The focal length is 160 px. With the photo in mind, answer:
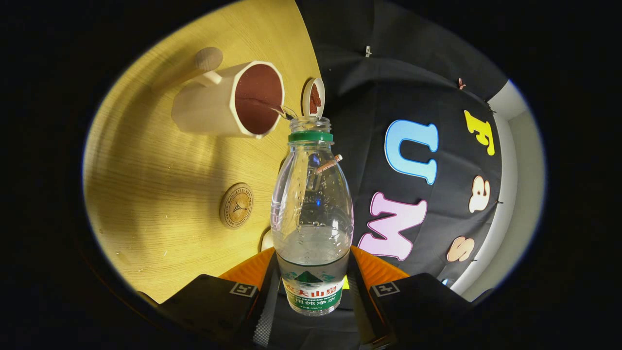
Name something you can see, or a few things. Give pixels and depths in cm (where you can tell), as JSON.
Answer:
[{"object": "tilted bottle", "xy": [312, 214], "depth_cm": 9.7}, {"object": "cup", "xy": [229, 99]}]

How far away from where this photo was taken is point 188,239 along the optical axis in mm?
153

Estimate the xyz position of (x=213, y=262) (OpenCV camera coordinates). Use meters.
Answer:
(-0.177, 0.161, 0.197)

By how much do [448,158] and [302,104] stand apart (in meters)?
0.766

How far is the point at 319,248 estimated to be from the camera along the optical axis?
0.318 feet

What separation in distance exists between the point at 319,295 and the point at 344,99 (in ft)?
2.842

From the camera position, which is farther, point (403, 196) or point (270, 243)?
point (403, 196)

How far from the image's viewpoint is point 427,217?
0.628 meters

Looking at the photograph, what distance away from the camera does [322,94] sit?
22.73 inches

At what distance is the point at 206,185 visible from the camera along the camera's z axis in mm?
190

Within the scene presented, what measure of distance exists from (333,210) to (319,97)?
62.2cm

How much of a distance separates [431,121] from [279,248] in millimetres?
930

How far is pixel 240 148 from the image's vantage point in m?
0.255

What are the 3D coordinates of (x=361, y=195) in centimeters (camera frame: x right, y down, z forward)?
(19.8, 7.0, 67.8)

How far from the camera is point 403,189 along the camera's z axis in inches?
25.53

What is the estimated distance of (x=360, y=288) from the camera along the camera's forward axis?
0.239ft

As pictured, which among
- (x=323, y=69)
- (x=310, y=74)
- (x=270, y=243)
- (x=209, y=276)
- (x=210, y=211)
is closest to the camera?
(x=209, y=276)

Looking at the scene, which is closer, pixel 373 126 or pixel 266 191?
pixel 266 191
